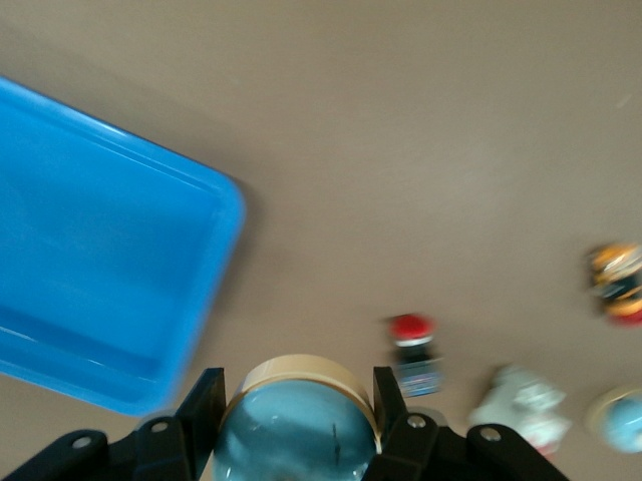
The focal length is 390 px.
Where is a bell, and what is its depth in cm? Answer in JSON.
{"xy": [296, 426], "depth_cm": 12.4}
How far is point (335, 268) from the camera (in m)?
0.392
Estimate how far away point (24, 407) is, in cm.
41.3
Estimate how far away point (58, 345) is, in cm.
39.4
